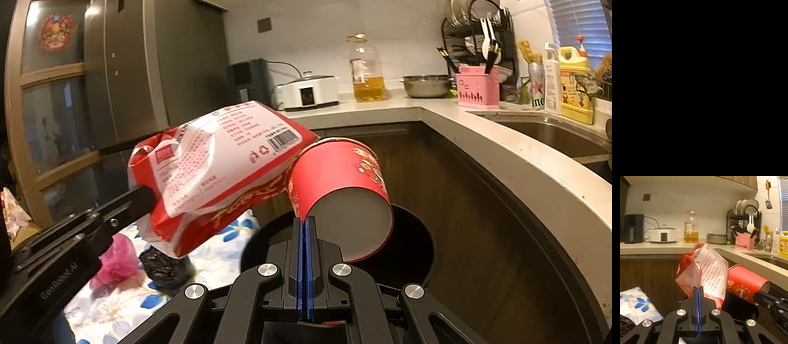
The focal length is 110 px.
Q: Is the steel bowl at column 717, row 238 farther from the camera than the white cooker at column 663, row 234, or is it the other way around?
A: steel bowl
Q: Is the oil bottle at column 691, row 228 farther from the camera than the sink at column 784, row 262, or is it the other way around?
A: oil bottle
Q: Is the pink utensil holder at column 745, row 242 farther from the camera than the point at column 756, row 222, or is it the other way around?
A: point at column 756, row 222
